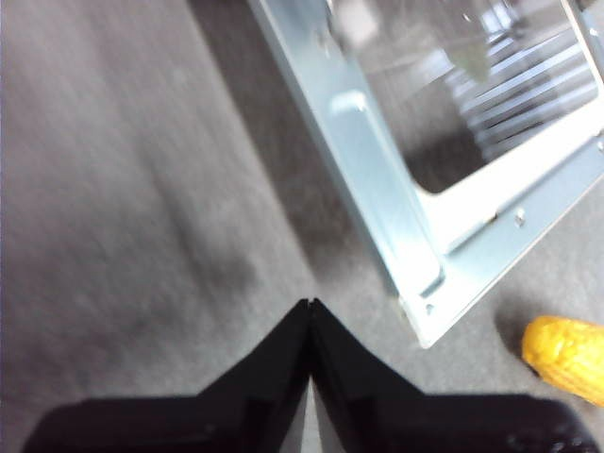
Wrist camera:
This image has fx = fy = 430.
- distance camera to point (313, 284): 6.8 in.
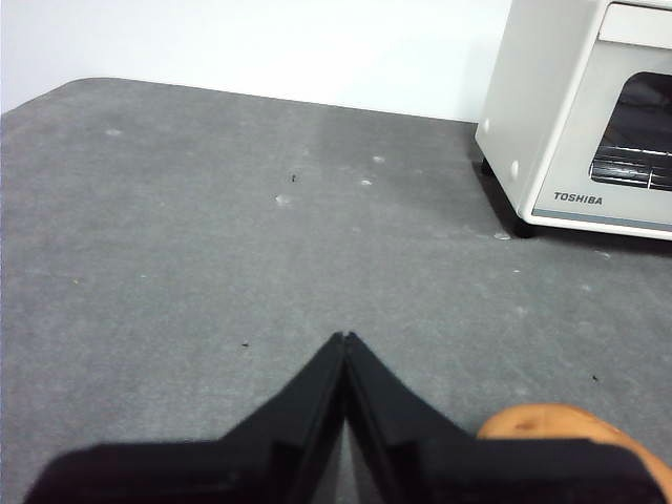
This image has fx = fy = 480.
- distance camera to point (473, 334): 12.7 in.
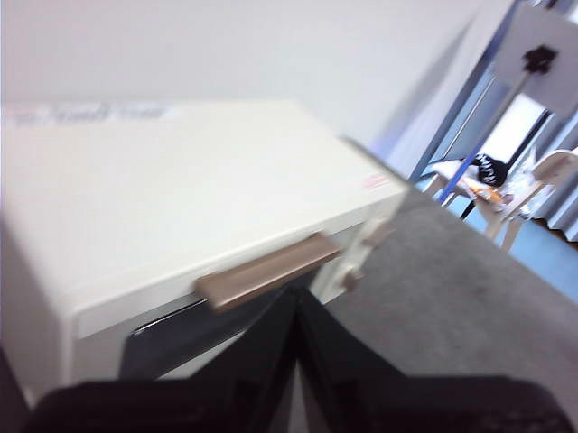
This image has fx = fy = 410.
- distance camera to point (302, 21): 28.8 in.
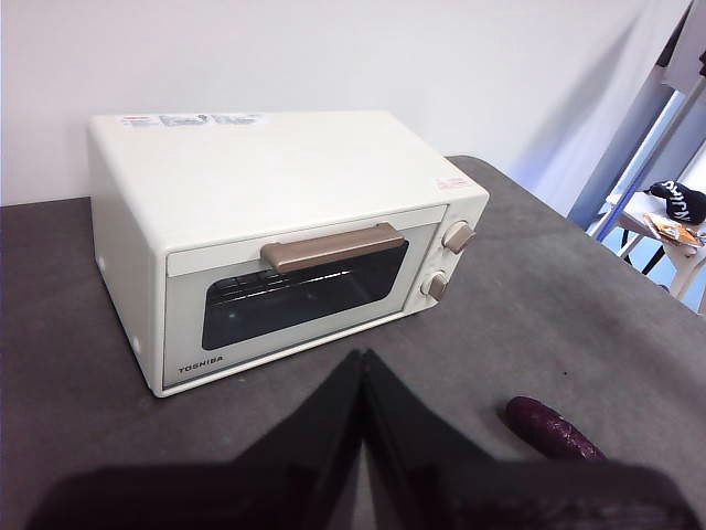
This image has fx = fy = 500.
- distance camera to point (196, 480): 2.2 in.
